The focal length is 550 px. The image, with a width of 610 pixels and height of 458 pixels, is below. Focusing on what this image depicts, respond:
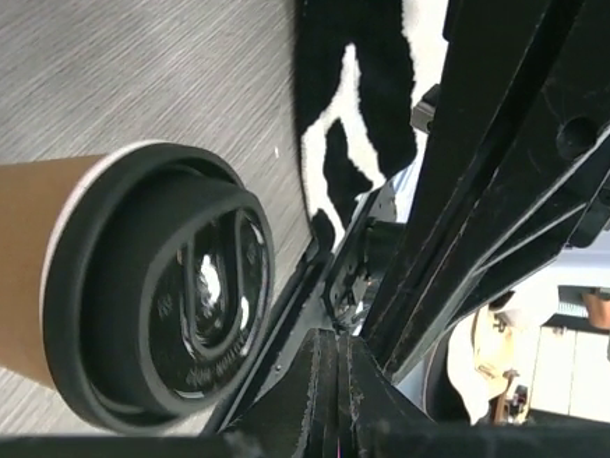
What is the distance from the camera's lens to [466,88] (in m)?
0.13

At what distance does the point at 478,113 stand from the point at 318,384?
2.86 inches

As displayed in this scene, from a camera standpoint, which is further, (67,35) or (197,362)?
(67,35)

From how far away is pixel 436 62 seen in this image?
421mm

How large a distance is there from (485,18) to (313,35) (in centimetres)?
31.6

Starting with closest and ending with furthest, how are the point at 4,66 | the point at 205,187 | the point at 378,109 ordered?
1. the point at 205,187
2. the point at 4,66
3. the point at 378,109

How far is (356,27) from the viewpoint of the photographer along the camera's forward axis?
16.15 inches

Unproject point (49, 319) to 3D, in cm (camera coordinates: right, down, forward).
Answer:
(-6.2, 2.2, 13.6)

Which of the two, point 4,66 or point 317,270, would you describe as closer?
point 4,66

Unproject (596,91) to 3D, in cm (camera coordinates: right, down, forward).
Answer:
(6.0, -2.8, 11.0)

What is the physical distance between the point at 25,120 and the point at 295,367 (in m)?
0.18

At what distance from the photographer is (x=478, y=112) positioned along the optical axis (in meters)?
0.13

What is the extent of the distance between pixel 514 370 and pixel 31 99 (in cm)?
102.5

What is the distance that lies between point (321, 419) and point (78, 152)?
0.21 meters

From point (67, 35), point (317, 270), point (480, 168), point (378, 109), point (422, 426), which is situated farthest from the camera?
point (317, 270)

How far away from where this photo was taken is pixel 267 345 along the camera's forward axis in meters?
0.44

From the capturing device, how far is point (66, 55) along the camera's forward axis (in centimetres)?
24.8

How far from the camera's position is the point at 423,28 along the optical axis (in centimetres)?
40.3

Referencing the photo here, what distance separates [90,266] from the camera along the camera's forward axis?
139 mm

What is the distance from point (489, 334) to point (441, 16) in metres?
0.75

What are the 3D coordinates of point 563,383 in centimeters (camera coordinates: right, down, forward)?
(205.2, 122.2, 411.9)

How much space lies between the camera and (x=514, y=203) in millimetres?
127

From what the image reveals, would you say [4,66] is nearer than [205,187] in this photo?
No
